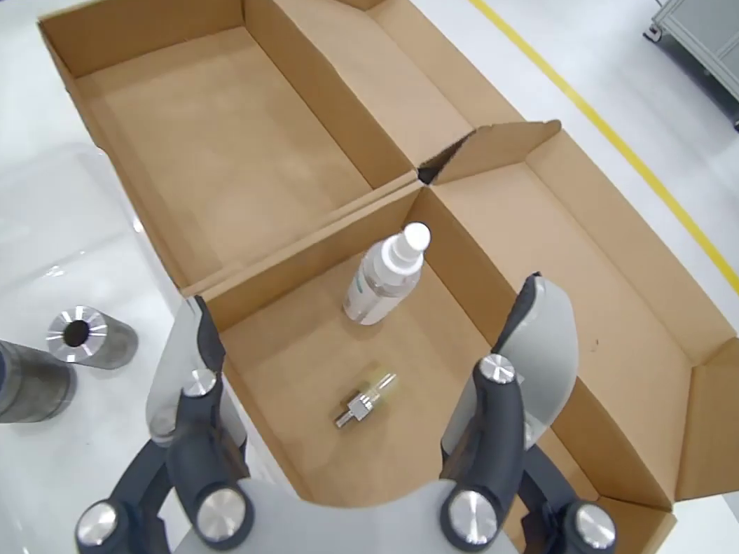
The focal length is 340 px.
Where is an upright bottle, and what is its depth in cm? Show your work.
Position in the image: (385, 277)
Edge pixels: (361, 259), (416, 286)
Apparent span = √((416 − 361)² + (286 − 259)²) = 61 px
Actual span ≈ 4.1 cm
Depth = focal length × actual span / apparent span = 340 × 4.1 / 61 = 22.9 cm
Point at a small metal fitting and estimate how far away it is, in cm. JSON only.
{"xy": [365, 405], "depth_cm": 26.1}
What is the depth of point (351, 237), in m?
0.282
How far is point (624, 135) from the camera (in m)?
1.501
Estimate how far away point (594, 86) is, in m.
1.595
